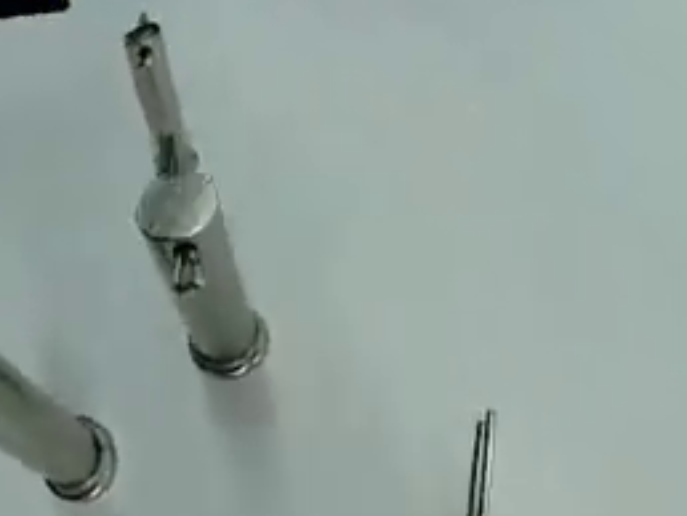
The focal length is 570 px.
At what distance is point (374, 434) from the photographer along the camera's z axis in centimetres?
16.3

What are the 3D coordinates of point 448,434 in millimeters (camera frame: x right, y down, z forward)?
(31, 53, 162)

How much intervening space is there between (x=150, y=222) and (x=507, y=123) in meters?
0.175

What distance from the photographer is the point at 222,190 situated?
0.220 metres

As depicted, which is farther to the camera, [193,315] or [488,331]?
[488,331]

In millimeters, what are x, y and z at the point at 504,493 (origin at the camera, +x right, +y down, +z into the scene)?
(46, 69, 150)

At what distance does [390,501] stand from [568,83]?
0.222 meters

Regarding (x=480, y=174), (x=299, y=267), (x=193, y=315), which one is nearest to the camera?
(x=193, y=315)

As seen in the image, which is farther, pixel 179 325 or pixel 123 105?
pixel 123 105

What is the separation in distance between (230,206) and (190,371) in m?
0.069

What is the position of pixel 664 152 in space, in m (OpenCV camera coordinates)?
(0.151, -0.054, 0.236)

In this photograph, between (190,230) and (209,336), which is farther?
(209,336)

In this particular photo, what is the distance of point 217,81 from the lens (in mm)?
263

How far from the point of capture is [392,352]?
179 millimetres

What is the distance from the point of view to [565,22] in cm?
30.3

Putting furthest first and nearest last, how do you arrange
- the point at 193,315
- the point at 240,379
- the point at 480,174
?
the point at 480,174, the point at 240,379, the point at 193,315

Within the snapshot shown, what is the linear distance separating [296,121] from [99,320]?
0.388 ft

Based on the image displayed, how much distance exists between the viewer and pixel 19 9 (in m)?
0.174

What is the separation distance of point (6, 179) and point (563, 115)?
0.265 meters

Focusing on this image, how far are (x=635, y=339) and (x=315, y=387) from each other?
0.113 m

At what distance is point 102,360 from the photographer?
0.178 m

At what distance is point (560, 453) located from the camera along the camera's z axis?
157mm

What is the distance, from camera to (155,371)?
17.6 centimetres
